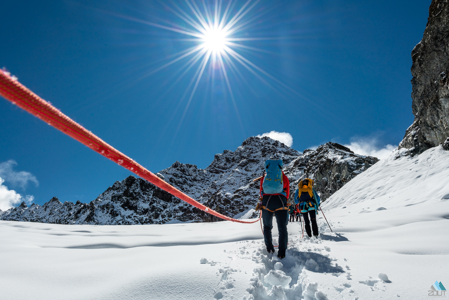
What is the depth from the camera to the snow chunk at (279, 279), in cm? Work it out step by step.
Edge pixels: (264, 275), (291, 280)
Real size across the line of sight ≈ 33.5 cm
Apparent size = √((291 − 264)² + (280 − 275)²) = 27 px
Focal length ≈ 190 px
Depth = focal length × real size ÷ apparent size = 190 × 33.5 ÷ 27 = 235.7 cm
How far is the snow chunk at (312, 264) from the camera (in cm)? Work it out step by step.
Edge pixels: (304, 265), (318, 265)
Real size across the line of sight ≈ 20.4 cm
Apparent size = 318 − 304 = 14 px
Depth = focal length × real size ÷ apparent size = 190 × 20.4 ÷ 14 = 276.9 cm
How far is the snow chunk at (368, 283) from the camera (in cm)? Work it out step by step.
Edge pixels: (358, 281), (379, 280)
Real size across the line of sight ≈ 22.9 cm
Apparent size = √((379 − 358)² + (281 − 280)²) = 21 px
Depth = focal length × real size ÷ apparent size = 190 × 22.9 ÷ 21 = 207.2 cm
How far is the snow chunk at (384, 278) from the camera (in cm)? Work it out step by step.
Edge pixels: (378, 273), (390, 282)
Real size across the line of sight ≈ 16.8 cm
Apparent size = √((390 − 378)² + (282 − 273)²) = 15 px
Depth = focal length × real size ÷ apparent size = 190 × 16.8 ÷ 15 = 212.8 cm
